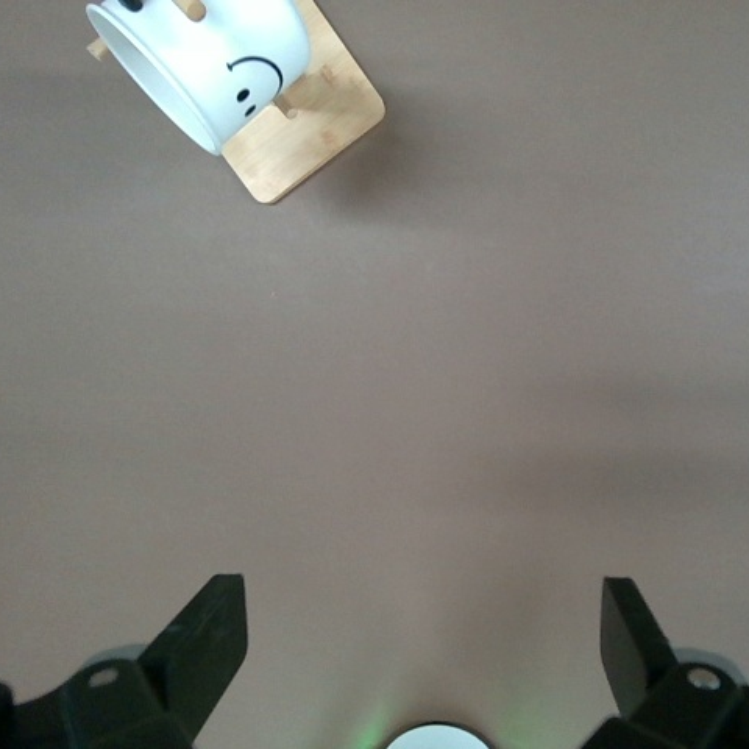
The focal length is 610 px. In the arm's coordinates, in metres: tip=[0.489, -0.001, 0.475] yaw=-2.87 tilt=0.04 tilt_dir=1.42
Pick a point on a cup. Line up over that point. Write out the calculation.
Cup: at (216, 69)
Spot straight below the gripper: (459, 384)
Error right in the picture ~ -0.123 m
Error up in the picture ~ 0.213 m
Picture right, in the arm's axes = (cos(yaw), sin(yaw)) = (cos(-2.87), sin(-2.87)) = (-0.963, -0.268)
Picture up, in the arm's axes = (-sin(yaw), cos(yaw)) = (0.268, -0.963)
Move = error right * picture right + error up * picture up = -0.123 * (-0.963, -0.268) + 0.213 * (0.268, -0.963) = (0.176, -0.172) m
Goal = tip + move = (0.489, -0.001) + (0.176, -0.172) = (0.665, -0.173) m
Distance to move = sqrt(0.176**2 + (-0.172)**2) = 0.246 m
Lined up already (within 0.02 m)? 0.246 >= 0.02, so no
